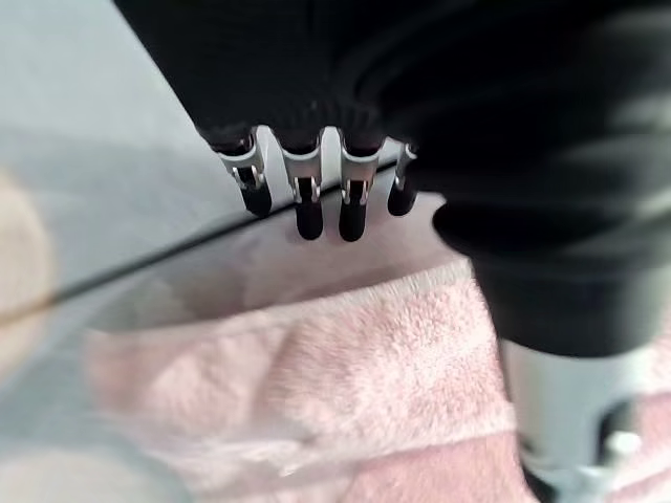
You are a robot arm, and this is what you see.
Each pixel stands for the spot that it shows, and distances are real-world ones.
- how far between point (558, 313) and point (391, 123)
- Roughly 4.9 centimetres
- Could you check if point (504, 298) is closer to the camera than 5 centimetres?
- Nope
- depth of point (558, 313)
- Roughly 6.1 centimetres
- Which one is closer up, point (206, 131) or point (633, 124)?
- Point (633, 124)
